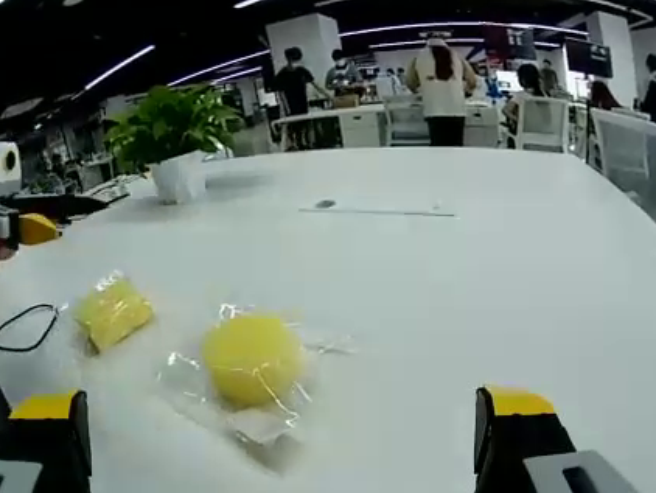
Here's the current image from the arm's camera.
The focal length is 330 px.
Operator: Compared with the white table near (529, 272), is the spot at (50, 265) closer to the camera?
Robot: no
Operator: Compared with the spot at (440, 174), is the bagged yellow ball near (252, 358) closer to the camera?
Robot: yes
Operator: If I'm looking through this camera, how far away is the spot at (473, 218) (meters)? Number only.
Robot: 0.508
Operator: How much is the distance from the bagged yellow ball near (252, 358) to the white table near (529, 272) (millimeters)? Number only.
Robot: 332
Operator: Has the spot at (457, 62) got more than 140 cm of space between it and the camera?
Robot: yes
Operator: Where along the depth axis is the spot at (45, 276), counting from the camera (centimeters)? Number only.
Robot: 51.1
